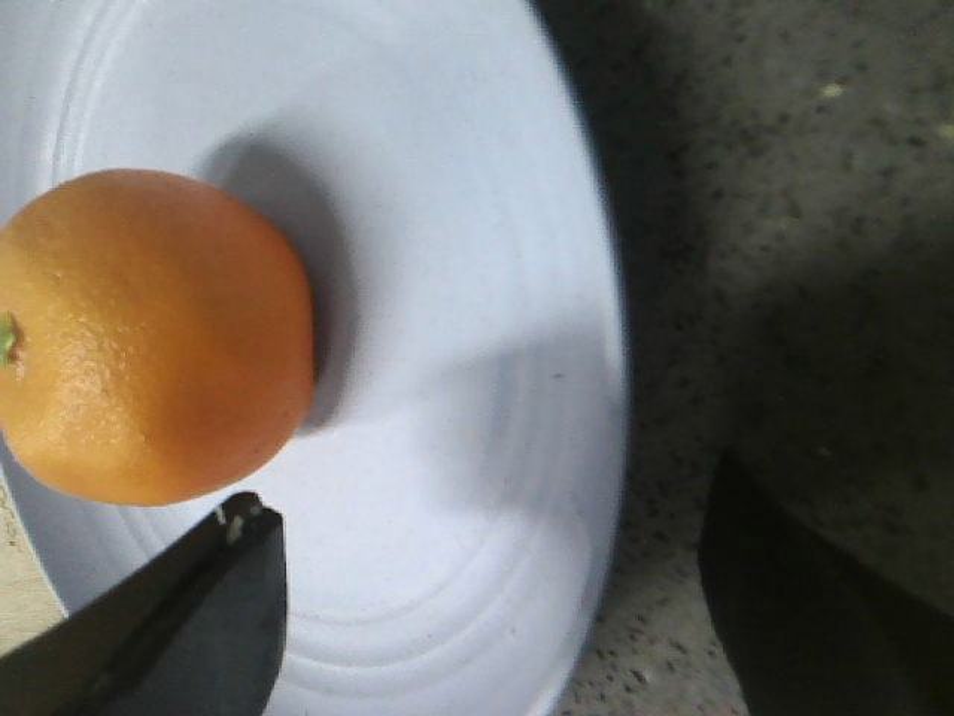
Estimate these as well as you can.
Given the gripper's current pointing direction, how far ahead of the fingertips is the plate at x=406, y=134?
Approx. 6.8cm
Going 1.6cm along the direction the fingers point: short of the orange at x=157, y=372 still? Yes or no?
Yes
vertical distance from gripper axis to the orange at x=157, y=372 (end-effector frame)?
1.8cm up
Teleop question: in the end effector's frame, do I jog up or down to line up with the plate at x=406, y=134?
Up
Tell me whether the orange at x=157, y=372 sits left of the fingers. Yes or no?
Yes
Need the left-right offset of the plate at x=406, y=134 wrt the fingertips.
1.8cm to the left
